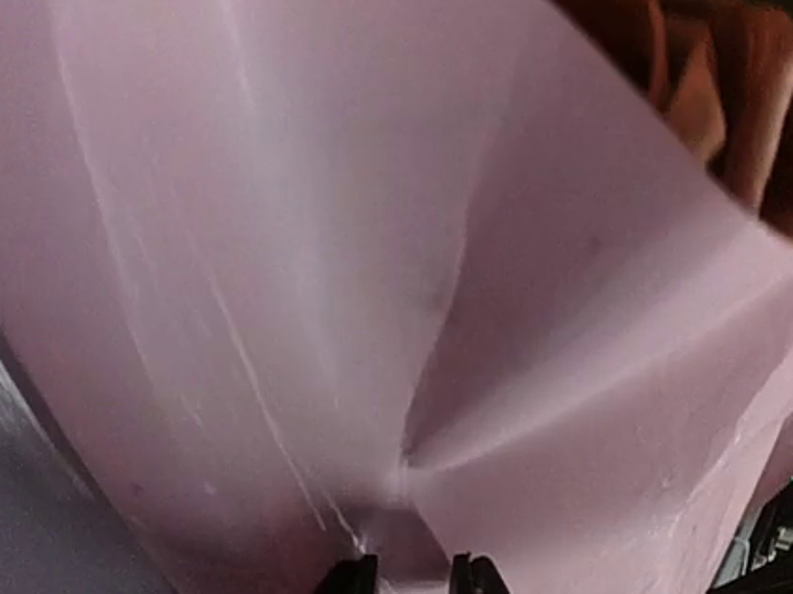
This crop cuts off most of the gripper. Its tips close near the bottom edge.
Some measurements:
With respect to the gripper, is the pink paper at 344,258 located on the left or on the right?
left

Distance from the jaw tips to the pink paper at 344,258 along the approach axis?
0.5 in

